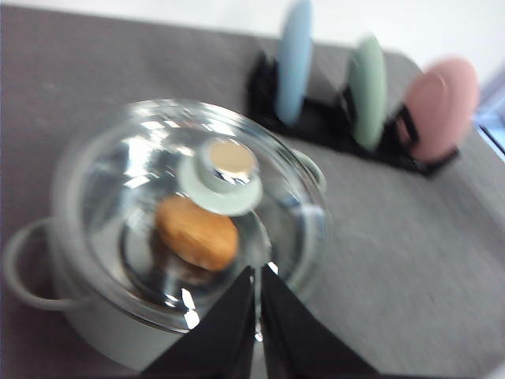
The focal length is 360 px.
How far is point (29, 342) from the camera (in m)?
0.328
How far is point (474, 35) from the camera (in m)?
1.115
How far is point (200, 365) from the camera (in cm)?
7.1
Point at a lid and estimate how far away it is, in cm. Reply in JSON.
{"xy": [144, 191], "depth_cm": 40.2}
